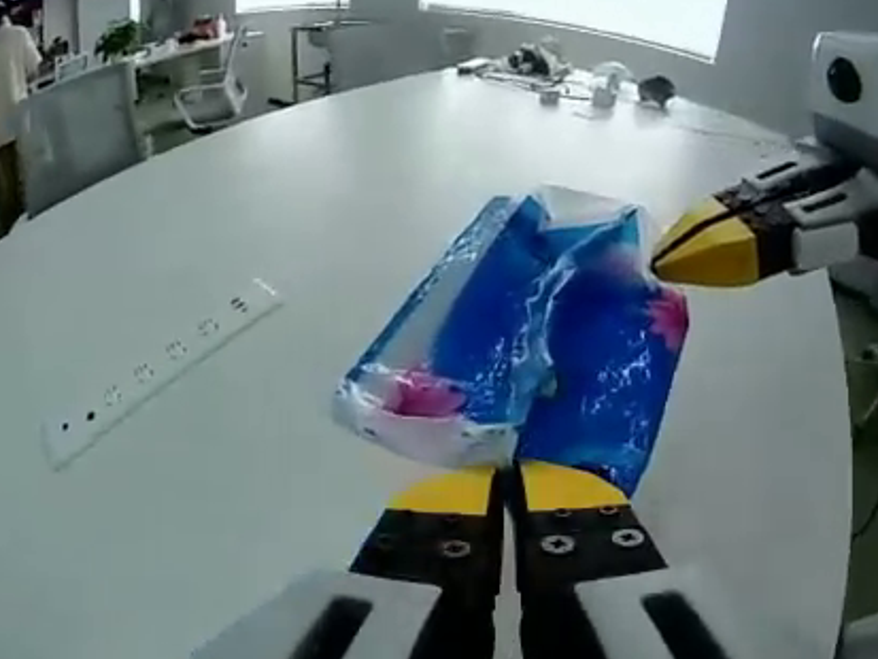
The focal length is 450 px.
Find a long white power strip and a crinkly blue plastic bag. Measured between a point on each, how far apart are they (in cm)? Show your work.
Long white power strip: at (181, 349), depth ≈ 33.1 cm
Crinkly blue plastic bag: at (534, 345), depth ≈ 14.4 cm
Gap across the image ≈ 31.7 cm
Depth gap = 33.1 - 14.4 = 18.7 cm
Total distance = √(gap across the image² + depth gap²) = √(31.7² + 18.7²) = 36.8 cm
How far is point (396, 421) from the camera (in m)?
0.13
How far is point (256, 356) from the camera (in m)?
0.35
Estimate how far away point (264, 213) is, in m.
0.54
